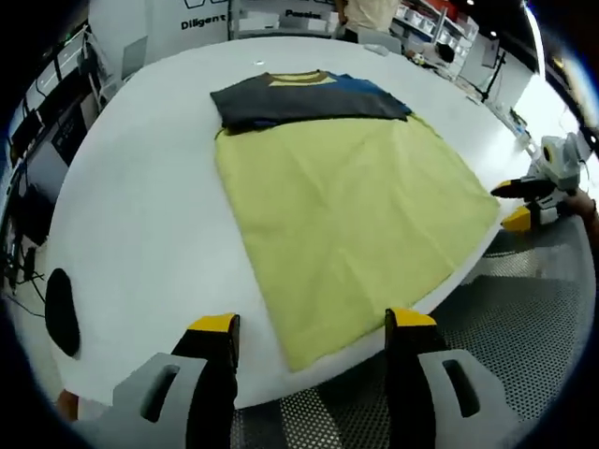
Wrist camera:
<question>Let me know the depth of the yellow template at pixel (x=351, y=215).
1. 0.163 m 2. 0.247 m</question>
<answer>1. 0.163 m</answer>
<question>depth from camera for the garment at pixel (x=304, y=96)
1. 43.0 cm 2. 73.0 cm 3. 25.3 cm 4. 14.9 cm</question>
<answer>3. 25.3 cm</answer>
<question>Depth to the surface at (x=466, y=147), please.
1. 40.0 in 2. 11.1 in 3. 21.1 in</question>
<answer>2. 11.1 in</answer>
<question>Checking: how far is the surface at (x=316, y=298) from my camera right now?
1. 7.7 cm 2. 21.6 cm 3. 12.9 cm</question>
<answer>3. 12.9 cm</answer>
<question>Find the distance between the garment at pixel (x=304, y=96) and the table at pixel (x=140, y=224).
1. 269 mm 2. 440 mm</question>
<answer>1. 269 mm</answer>
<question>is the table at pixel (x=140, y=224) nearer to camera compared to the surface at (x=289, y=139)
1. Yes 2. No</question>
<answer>1. Yes</answer>
